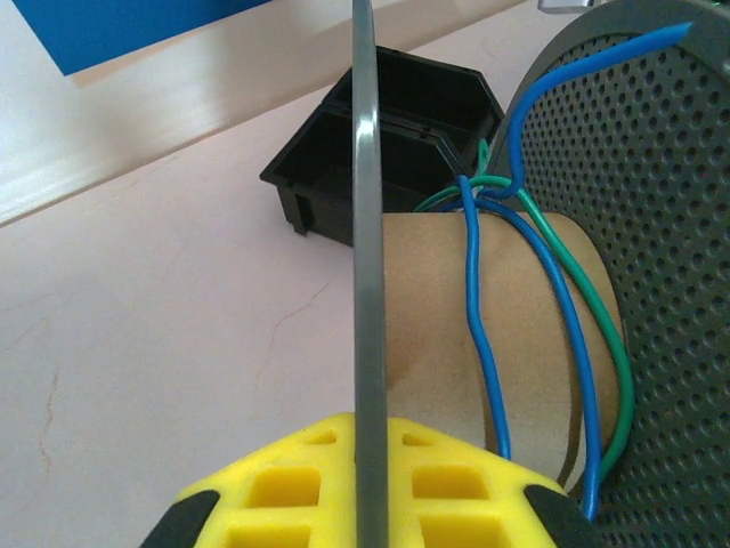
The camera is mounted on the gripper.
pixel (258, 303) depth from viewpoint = 17.7 inches
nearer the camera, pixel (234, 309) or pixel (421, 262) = Pixel (421, 262)
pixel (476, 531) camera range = 2.4 inches
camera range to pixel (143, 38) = 18.3 inches
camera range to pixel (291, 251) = 18.9 inches
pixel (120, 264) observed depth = 19.0 inches
